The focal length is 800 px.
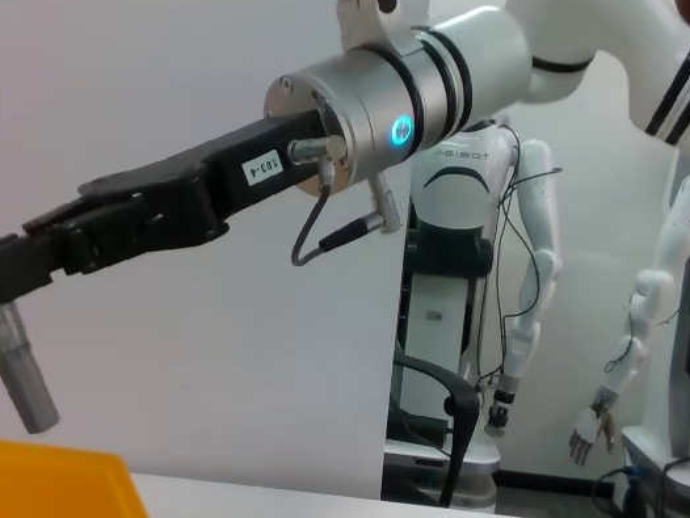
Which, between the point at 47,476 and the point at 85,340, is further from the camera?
the point at 85,340

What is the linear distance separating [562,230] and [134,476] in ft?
7.163

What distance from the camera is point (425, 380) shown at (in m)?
2.526

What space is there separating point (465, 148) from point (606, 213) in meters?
0.669

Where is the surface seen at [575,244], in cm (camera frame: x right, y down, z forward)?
(76.3, -4.8, 268.2)

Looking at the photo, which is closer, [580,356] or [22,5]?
[22,5]

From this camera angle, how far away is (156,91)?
0.698 metres

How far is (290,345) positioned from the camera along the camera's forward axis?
2.376 ft

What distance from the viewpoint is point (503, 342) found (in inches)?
97.38

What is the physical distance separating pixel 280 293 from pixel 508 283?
2025 mm

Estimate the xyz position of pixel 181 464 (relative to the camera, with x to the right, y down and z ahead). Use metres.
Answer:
(-0.150, 0.190, 0.735)

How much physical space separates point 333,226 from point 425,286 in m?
1.743

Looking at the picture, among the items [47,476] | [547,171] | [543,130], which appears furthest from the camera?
[543,130]

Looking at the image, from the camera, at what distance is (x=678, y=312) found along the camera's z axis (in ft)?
8.153

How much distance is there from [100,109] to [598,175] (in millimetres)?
2217

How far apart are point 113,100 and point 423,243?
1.670m

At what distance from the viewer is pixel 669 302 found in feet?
7.667

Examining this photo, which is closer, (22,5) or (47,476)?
(47,476)

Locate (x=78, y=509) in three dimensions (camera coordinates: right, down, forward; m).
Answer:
(-0.147, 0.138, 0.439)

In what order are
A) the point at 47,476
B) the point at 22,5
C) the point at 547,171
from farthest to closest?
the point at 547,171
the point at 22,5
the point at 47,476

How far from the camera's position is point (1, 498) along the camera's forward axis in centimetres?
44.4

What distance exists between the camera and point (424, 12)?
0.695 metres

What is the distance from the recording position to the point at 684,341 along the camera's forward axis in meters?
2.458
